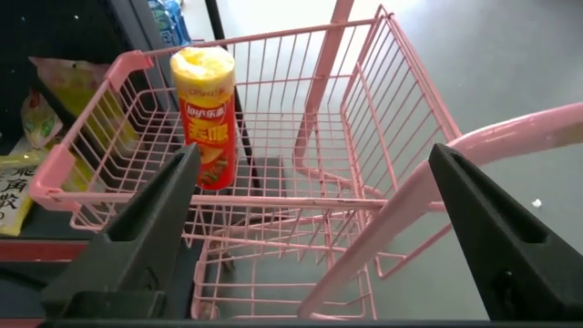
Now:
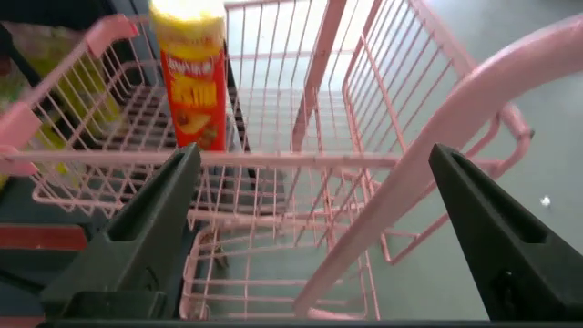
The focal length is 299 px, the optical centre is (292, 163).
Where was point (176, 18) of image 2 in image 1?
[194, 76]
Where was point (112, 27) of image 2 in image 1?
[129, 63]
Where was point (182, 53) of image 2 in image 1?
[199, 102]
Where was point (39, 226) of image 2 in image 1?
[68, 243]
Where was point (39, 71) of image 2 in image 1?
[63, 101]
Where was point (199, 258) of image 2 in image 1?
[207, 262]
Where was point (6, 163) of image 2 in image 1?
[54, 202]
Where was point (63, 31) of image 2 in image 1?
[83, 63]
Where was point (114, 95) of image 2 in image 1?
[131, 121]
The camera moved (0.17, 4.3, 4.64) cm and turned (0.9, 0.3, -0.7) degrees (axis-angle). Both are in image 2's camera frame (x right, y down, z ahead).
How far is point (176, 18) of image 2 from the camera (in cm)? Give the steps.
Same point in image 1: (194, 76)
Lens distortion: small
Corrected for the turn = (194, 76) rotated by (-0.9, -0.3, 0.7) degrees = (194, 80)
Disparity in y = 80 - 18 = 62 px
Pixels from centre = 80 - 163 = -83 px
Depth = (focal length × move down - pixels from centre × move ahead) / disparity = (299 × 4.3 - (-83) × 4.64) / 62 = (1285.7 - (-385.12)) / 62 = 1670.82 / 62 = 26.9 cm
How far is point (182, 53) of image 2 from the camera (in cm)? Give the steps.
Same point in image 1: (199, 102)
Lens distortion: small
Corrected for the turn = (199, 102) rotated by (-0.9, -0.3, 0.7) degrees = (198, 106)
Disparity in y = 106 - 53 = 53 px
Pixels from centre = 106 - 163 = -57 px
Depth = (focal length × move down - pixels from centre × move ahead) / disparity = (299 × 4.3 - (-57) × 4.64) / 53 = (1285.7 - (-264.48)) / 53 = 1550.18 / 53 = 29.2 cm
